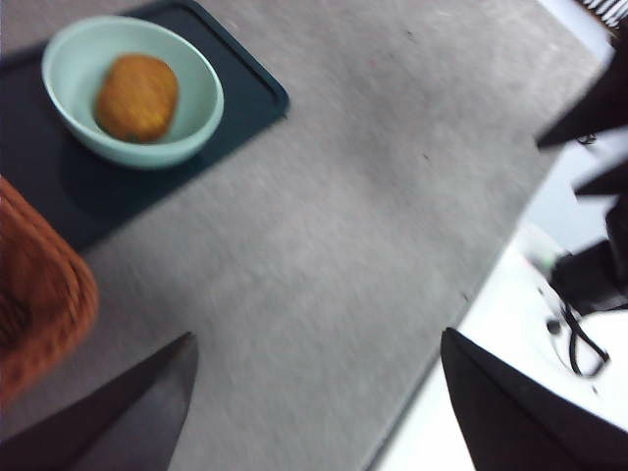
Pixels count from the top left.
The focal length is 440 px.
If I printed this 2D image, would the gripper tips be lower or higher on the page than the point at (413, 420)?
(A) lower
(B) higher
B

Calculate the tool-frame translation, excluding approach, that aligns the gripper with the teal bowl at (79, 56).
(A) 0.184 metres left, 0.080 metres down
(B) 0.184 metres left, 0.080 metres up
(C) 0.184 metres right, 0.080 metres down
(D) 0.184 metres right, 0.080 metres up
B

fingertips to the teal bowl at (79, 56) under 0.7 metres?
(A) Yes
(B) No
A

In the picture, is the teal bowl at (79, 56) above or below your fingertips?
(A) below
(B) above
B

